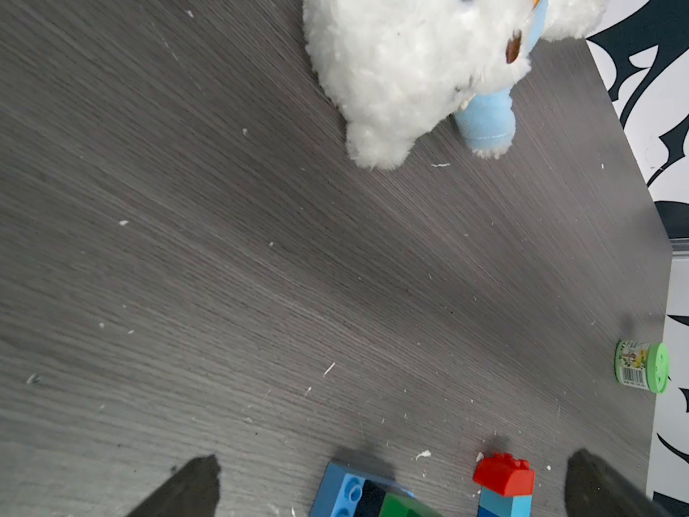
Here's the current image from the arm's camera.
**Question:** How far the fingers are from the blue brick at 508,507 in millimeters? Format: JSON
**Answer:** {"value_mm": 278}

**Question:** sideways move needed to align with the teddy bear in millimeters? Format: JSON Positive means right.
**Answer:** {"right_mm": 19}

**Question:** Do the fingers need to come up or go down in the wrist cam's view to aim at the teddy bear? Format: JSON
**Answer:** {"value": "up"}

